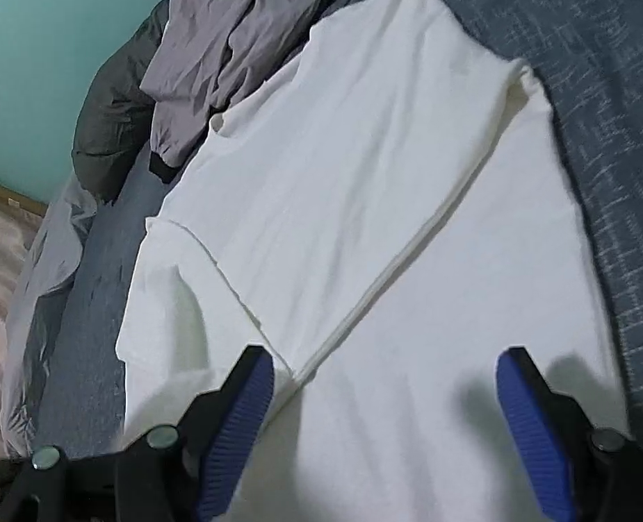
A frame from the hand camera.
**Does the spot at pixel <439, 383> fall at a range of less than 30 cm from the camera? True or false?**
true

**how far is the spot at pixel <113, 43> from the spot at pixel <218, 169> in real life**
110.9 cm

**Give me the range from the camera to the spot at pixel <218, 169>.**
45.6 cm

